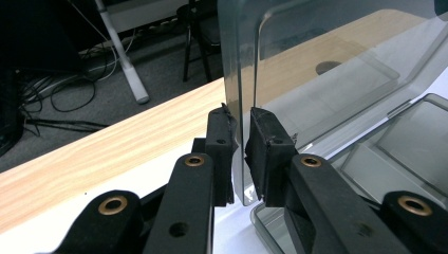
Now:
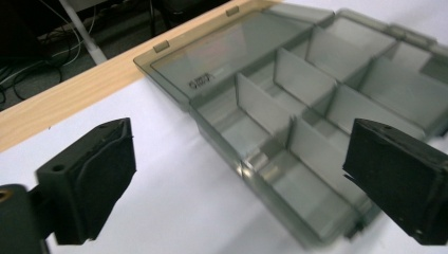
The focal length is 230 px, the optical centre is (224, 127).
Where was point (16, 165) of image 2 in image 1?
[44, 241]
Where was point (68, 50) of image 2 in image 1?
[104, 66]
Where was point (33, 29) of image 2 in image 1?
[76, 44]
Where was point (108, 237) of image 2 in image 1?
out of view
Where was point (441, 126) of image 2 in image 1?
out of view
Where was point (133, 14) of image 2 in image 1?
[169, 36]
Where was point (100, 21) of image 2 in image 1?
[137, 41]
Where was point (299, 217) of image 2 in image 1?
out of view
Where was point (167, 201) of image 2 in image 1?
out of view
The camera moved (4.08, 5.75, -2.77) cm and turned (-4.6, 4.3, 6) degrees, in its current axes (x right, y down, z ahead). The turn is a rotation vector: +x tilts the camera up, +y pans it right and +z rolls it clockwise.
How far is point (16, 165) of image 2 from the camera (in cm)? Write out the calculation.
Match in image 1: (44, 241)
Lens distortion: small
Corrected for the turn = (44, 241) rotated by (4.6, -4.3, -6) degrees = (35, 244)
Disparity in y = 244 - 165 = 79 px
Pixels from centre = 244 - 127 = 117 px
Depth = (focal length * move down - pixels from centre * move ahead) / disparity = (230 * 5.75 - 117 * (-2.77)) / 79 = (1322.5 - (-324.09)) / 79 = 1646.59 / 79 = 20.8 cm
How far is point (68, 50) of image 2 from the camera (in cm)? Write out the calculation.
Match in image 1: (104, 66)
Lens distortion: small
Corrected for the turn = (104, 66) rotated by (4.6, -4.3, -6) degrees = (71, 57)
Disparity in y = 57 - 50 = 7 px, too small to triangulate
Depth by eye ≈ 146.8 cm
